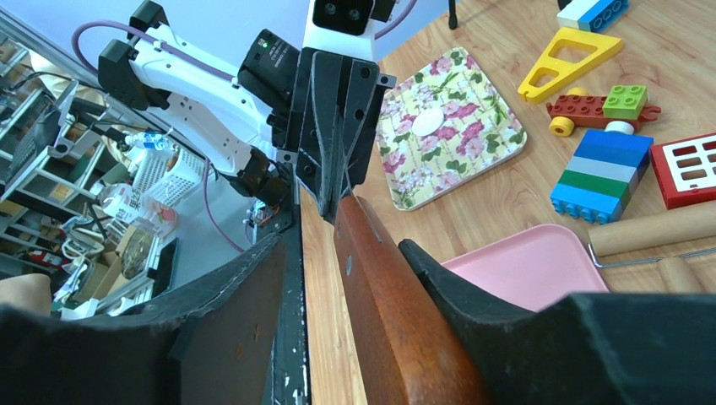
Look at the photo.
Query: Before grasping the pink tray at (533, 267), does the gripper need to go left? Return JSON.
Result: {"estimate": false}
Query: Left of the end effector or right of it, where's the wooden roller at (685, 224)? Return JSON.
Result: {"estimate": "right"}
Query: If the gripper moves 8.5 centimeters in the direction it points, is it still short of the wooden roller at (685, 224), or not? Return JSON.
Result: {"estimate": true}
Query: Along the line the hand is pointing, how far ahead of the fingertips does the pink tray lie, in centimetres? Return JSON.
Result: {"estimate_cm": 12.3}
